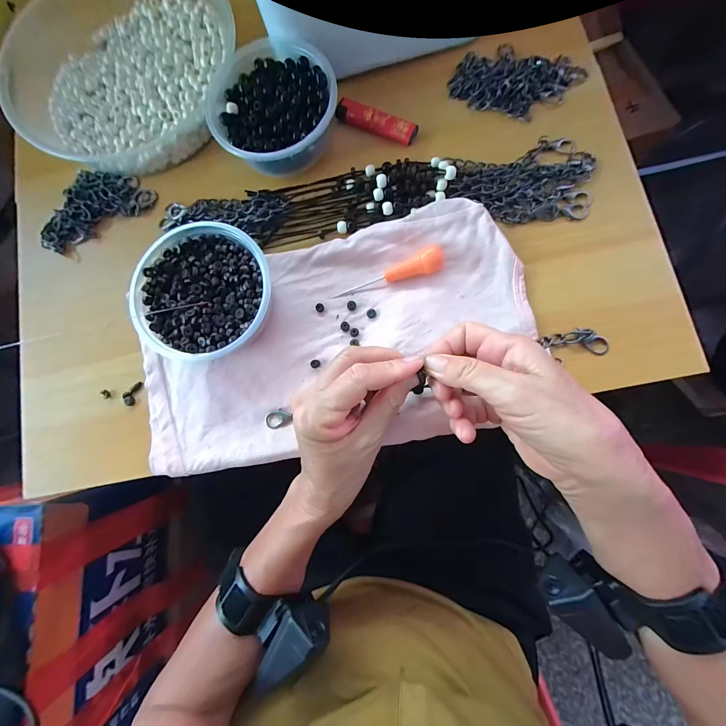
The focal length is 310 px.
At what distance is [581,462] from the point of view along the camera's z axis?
161 mm

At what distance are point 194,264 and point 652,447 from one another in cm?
77.4

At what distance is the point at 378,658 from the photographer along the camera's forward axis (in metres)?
0.265

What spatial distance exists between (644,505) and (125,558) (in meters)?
0.568

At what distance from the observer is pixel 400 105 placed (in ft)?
0.979

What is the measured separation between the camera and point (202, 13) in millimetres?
305

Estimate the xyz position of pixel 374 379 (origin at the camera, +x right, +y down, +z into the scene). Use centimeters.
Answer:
(0.7, 1.0, 19.4)

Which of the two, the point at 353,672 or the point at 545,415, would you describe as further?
the point at 353,672

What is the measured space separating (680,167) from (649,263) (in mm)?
669

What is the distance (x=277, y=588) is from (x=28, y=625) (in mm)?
286

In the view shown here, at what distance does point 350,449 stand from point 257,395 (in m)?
0.110

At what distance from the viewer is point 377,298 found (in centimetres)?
27.4

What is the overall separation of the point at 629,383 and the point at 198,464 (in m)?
0.365

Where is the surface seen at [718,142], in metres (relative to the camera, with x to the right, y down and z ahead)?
(0.802, -0.498, 0.702)

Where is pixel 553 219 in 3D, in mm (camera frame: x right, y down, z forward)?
(168, -127, 276)

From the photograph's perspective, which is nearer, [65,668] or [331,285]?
[331,285]

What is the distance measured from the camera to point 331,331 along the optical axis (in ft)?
0.907

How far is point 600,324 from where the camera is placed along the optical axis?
0.851ft

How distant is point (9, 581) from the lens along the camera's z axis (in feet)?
1.036

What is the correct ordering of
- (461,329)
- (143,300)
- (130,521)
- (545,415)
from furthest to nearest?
1. (130,521)
2. (143,300)
3. (461,329)
4. (545,415)

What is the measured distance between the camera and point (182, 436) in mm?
273

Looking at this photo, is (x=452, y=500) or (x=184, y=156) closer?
(x=184, y=156)

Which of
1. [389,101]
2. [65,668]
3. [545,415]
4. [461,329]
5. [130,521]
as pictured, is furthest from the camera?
[130,521]
